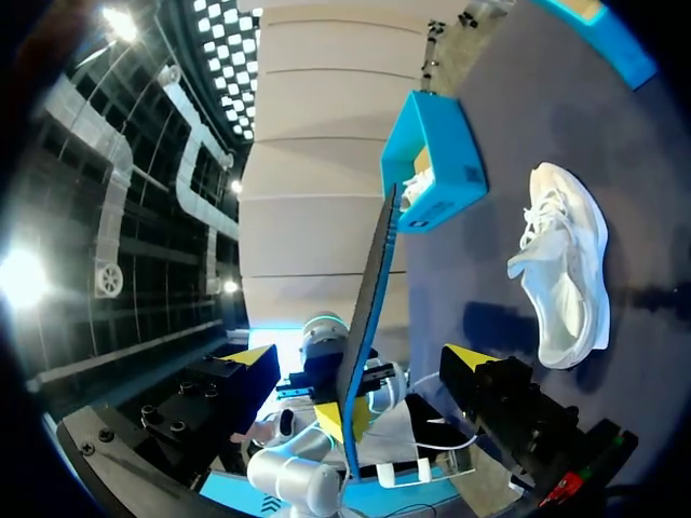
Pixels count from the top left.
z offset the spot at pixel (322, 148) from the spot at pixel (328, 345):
1.71 m
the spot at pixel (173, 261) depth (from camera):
3.78 m
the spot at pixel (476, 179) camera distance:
0.43 m
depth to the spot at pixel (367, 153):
2.05 m
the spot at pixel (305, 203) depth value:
1.84 m
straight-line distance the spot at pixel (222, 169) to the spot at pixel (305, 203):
5.13 m
